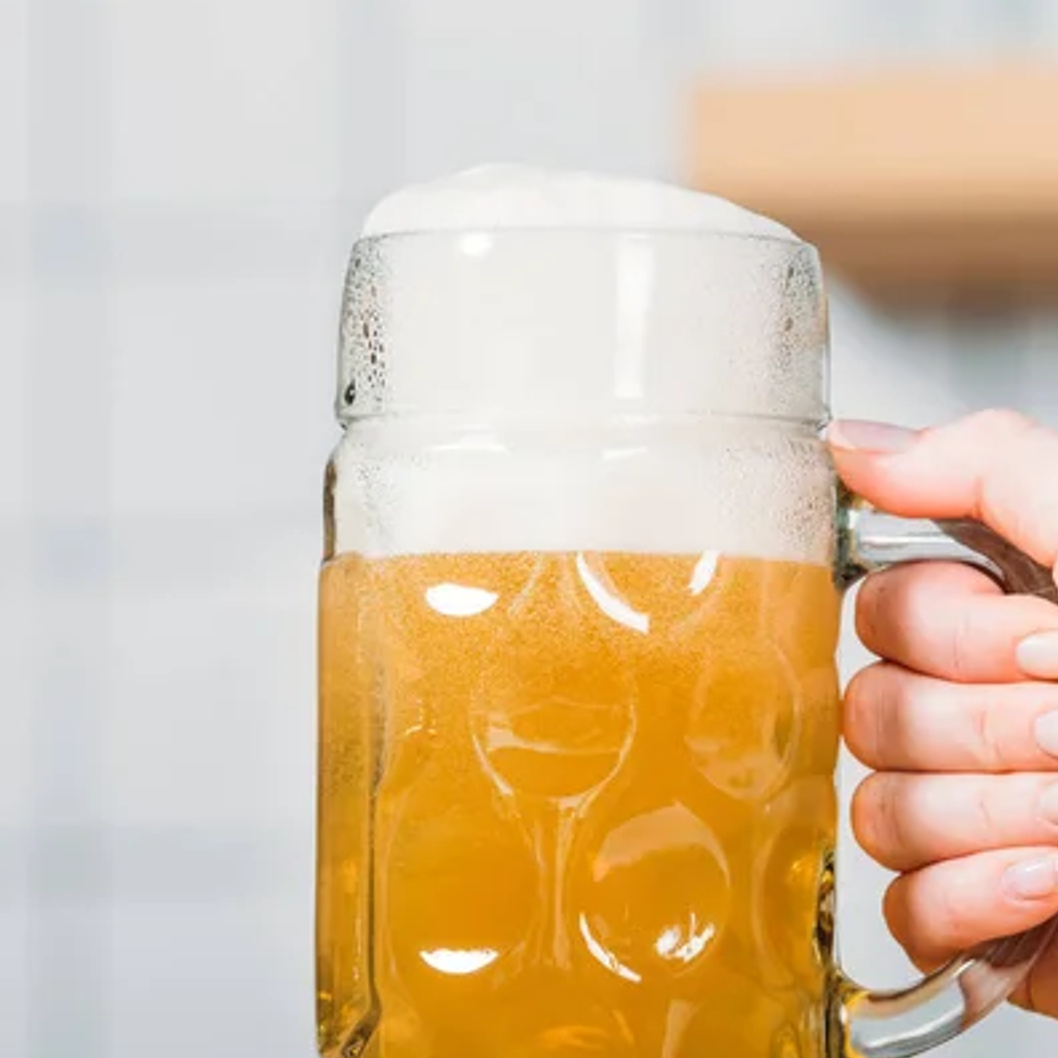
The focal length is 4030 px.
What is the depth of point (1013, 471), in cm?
86.7
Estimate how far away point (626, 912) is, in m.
0.763
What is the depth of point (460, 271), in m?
0.787
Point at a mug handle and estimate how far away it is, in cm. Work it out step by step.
Location: (979, 965)
Endpoints: (920, 1051), (936, 522)
Apparent span = sqrt((936 - 920)**2 + (1051 - 522)**2) = 529 px
Physical span ~ 10.7 cm
Distance from the camera = focal length * physical span / apparent span = 4030 * 10.7 / 529 = 81.5 cm
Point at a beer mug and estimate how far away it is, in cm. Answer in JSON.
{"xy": [591, 712], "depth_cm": 76.6}
